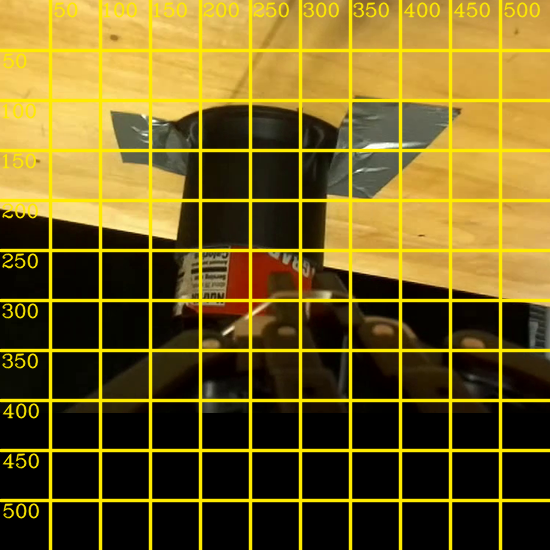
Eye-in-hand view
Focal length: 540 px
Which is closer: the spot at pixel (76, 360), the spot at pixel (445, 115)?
spot at pixel (445, 115)
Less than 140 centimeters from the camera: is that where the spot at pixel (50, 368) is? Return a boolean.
true
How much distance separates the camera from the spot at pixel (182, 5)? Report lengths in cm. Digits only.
19.8
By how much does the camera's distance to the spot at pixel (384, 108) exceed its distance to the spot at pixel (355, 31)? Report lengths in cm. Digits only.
5.1
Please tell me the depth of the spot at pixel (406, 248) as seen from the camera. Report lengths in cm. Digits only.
48.8
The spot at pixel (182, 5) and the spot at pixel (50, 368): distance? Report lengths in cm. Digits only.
53.5
